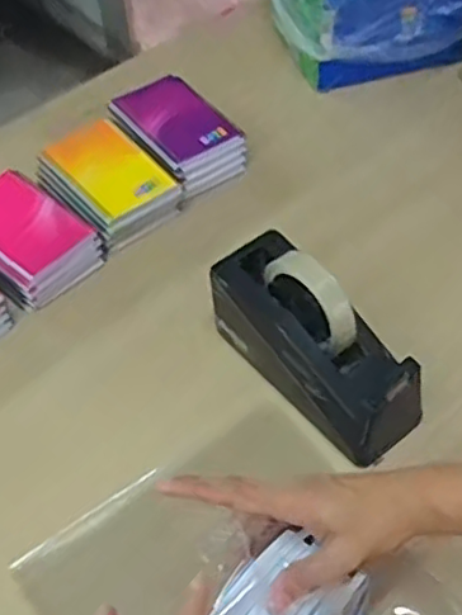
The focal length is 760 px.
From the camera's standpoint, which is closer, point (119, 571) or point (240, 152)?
point (119, 571)

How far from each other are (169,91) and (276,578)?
0.63 metres

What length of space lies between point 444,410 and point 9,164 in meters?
0.54

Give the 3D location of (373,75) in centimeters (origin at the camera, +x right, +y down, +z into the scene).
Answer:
(18.3, -29.0, 98.2)

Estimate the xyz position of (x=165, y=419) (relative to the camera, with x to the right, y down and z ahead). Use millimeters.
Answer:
(-68, 120, 811)

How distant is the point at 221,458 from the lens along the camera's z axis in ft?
2.27

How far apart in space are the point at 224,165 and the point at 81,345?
0.819 feet

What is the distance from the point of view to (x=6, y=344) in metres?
0.77

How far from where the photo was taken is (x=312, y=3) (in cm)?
89.6

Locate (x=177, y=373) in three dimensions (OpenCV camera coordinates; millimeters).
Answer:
(-57, 73, 831)

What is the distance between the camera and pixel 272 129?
91.0 cm

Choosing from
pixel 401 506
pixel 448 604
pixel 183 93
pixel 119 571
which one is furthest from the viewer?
pixel 183 93

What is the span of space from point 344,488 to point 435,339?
36.5cm

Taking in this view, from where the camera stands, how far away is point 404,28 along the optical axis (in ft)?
3.08

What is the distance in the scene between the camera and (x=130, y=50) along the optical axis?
2.83m

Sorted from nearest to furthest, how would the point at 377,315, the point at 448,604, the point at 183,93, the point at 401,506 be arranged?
the point at 401,506
the point at 448,604
the point at 377,315
the point at 183,93

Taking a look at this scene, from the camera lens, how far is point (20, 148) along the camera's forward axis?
0.89 metres

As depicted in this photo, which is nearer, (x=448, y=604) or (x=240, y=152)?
(x=448, y=604)

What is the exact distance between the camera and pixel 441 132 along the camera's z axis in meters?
0.92

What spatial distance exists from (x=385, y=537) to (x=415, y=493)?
3.2 centimetres

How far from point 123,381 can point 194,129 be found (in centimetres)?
28.8

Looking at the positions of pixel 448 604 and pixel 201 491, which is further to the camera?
pixel 448 604

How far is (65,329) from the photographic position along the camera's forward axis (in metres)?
0.80
